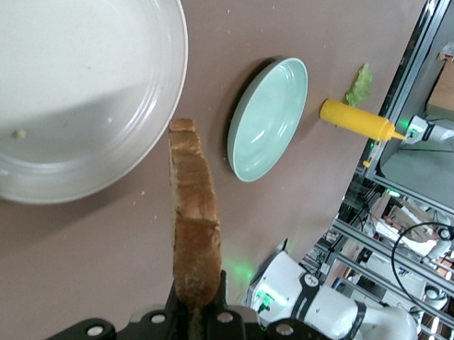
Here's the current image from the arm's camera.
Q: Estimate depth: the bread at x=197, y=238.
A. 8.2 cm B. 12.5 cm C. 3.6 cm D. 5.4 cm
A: B.
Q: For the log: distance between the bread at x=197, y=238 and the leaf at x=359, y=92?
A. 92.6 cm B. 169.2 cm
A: A.
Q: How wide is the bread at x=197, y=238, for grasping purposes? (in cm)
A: 1.6 cm
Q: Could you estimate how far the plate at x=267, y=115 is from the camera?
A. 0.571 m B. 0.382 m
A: A.
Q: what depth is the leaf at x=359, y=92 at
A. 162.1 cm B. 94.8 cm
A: B.
